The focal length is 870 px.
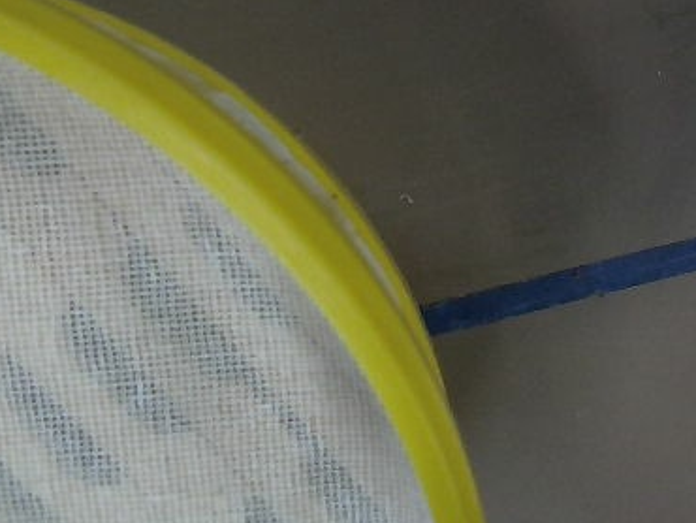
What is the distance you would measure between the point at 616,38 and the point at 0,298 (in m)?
0.17

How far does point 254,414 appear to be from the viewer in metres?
0.17

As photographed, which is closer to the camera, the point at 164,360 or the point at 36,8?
the point at 36,8

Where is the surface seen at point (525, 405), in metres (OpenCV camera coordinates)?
(0.054, 0.044, 0.263)

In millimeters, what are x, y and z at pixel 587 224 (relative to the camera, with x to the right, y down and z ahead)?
(70, -11, 253)

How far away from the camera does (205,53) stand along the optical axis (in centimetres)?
24.6

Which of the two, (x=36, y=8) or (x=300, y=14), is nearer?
(x=36, y=8)

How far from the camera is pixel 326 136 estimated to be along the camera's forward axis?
250 millimetres

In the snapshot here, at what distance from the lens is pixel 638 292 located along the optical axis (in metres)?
0.26

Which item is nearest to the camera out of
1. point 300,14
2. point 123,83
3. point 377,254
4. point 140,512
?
point 123,83

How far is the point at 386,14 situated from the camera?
244 millimetres

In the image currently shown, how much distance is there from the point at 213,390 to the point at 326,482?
0.03 m

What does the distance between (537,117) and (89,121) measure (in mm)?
134

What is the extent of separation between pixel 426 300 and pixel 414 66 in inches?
2.63

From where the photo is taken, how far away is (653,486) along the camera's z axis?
0.27 meters

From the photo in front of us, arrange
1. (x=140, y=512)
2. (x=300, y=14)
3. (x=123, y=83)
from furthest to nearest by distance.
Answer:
1. (x=300, y=14)
2. (x=140, y=512)
3. (x=123, y=83)

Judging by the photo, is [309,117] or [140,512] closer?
[140,512]

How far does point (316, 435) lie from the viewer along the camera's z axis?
16.9 cm

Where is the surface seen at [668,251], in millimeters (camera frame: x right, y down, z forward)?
(95, -3, 254)

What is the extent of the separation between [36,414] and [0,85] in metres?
0.07

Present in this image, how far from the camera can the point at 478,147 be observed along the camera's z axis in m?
0.25

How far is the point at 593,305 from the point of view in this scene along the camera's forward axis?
0.844 feet
